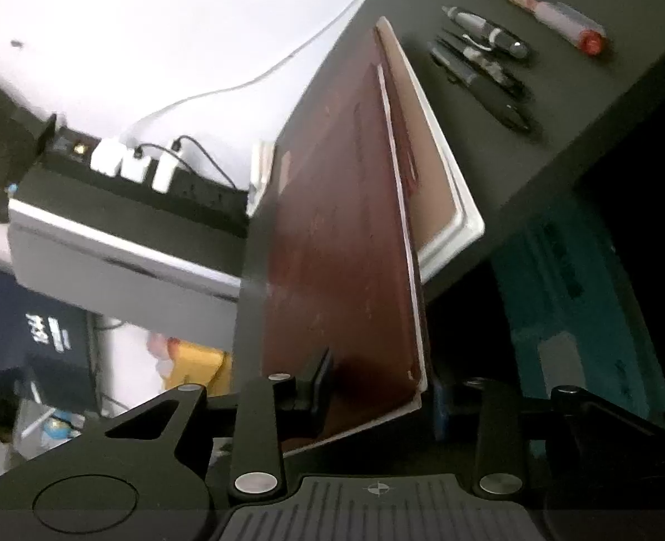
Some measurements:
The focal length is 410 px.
1. What's the depth to point x=564, y=27?
A: 12.8 centimeters
B: 3.2 centimeters
C: 1.6 centimeters
D: 6.4 centimeters
A
2. Taking 16 centimeters as the threshold, is point x=239, y=432 beyond it from the camera?
A: No
B: Yes
A
3. Is point x=617, y=69 less than 7 centimeters from the camera?
A: No
B: Yes
A
4. depth from camera for point x=267, y=57
A: 29.4 centimeters
B: 55.0 centimeters
B
5. How far away from the viewer does point x=551, y=357 sit?
A: 44.1 centimeters
B: 22.4 centimeters
B
6. Point x=239, y=85 closer than point x=484, y=30?
A: No
B: Yes
A
